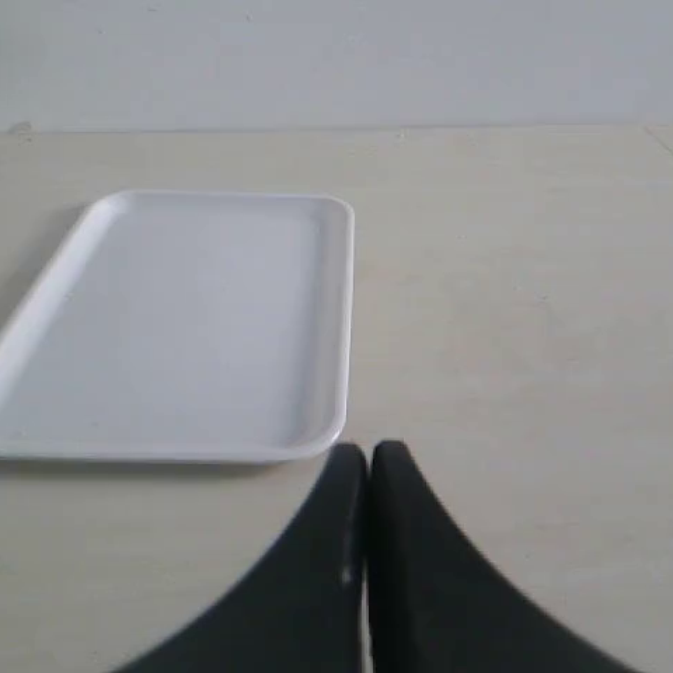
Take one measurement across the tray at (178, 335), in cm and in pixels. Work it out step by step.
Actual size ≈ 19.6 cm
Opposite edges: (8, 322), (349, 331)
Apparent size = sqrt((349 - 8)^2 + (331 - 322)^2) = 341 px
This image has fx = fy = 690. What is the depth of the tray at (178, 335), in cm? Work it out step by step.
Depth = focal length * actual size / apparent size = 690 * 19.6 / 341 = 39.7 cm
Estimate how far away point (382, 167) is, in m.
0.602
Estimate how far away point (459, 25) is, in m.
0.615
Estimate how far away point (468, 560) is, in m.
0.081
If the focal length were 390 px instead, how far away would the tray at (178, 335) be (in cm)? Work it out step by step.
Depth = focal length * actual size / apparent size = 390 * 19.6 / 341 = 22.4 cm
